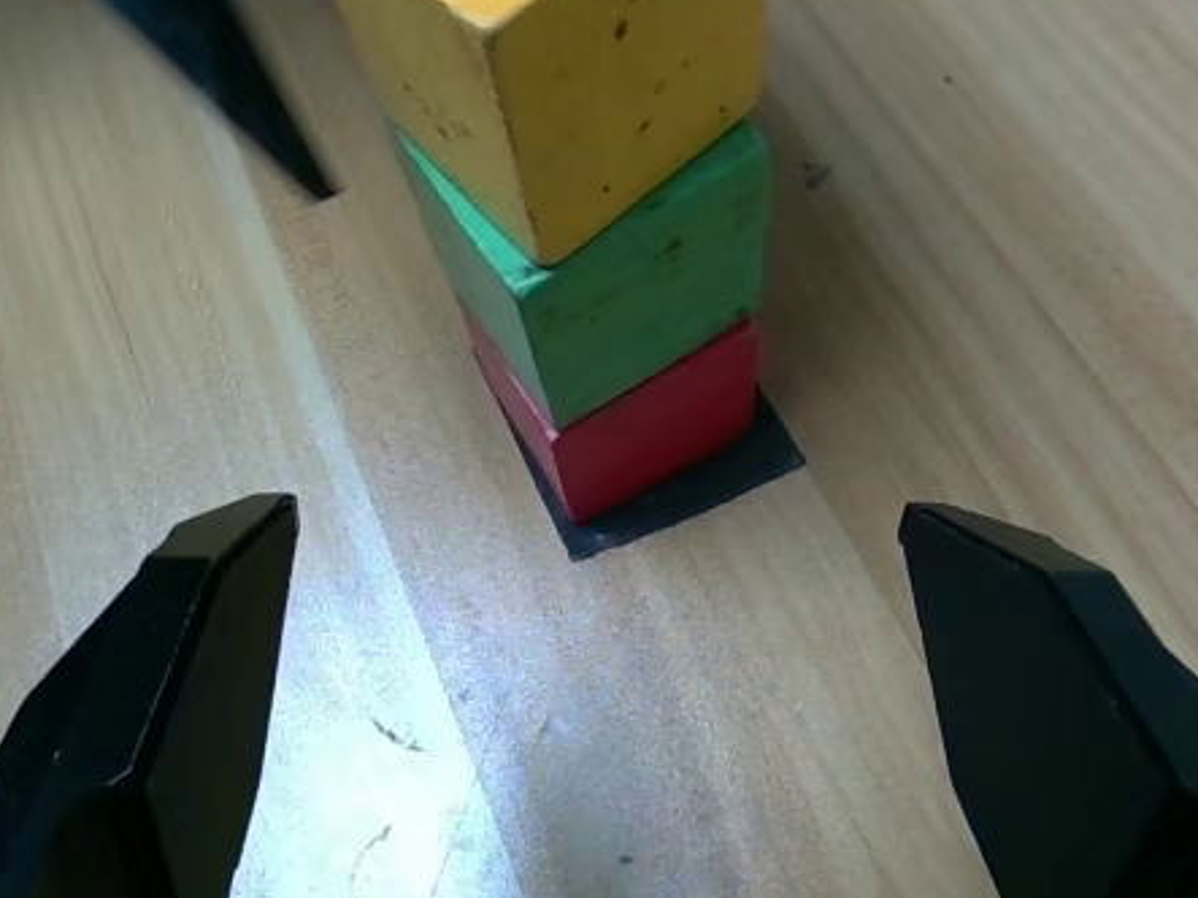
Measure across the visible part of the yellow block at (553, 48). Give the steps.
Physical span ≈ 5.2 cm
Edges: (358, 48), (763, 48)
Span in the image = 763 − 358 = 405 px
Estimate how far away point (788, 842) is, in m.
0.17
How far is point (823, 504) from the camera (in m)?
0.20
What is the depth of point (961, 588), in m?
0.12
